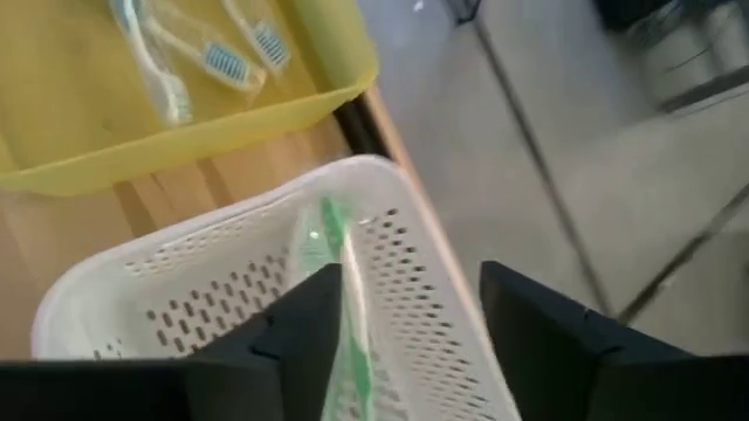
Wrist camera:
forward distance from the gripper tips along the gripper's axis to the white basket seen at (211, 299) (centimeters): 8.2
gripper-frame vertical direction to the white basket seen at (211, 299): down
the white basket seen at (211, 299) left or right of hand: left
